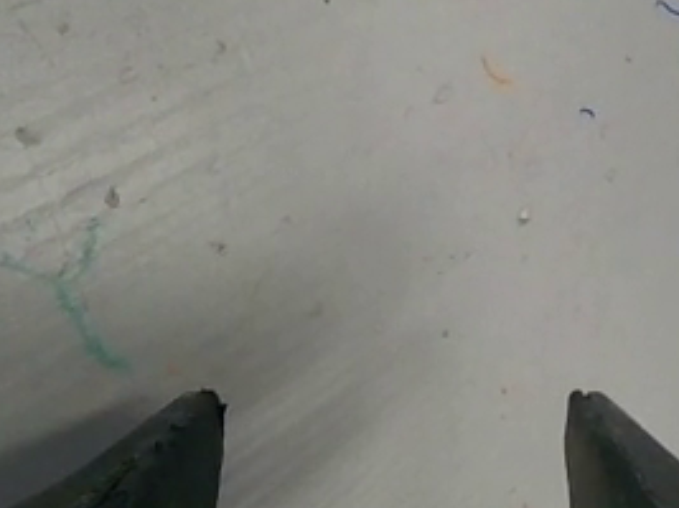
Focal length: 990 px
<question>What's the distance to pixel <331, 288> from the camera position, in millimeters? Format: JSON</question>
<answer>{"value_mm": 181}</answer>
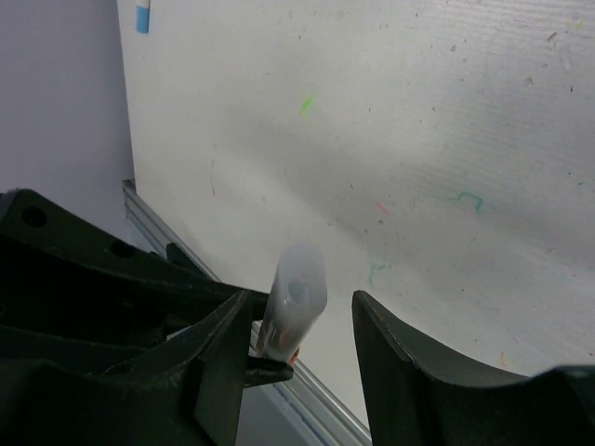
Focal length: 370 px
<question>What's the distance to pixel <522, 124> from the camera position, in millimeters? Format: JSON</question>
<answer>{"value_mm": 172}</answer>
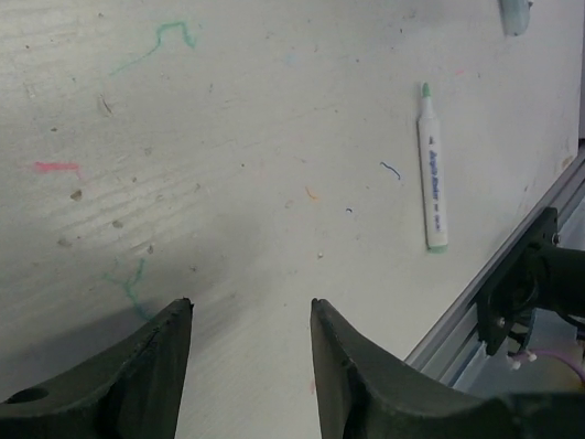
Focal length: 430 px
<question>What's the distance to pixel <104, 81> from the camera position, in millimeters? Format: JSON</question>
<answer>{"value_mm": 133}</answer>
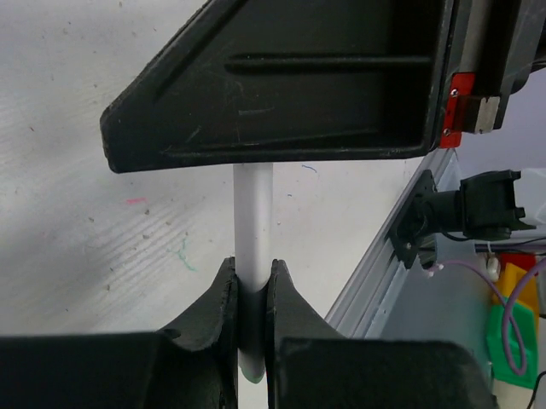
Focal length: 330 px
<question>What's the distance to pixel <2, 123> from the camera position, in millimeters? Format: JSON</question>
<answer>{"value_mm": 161}</answer>
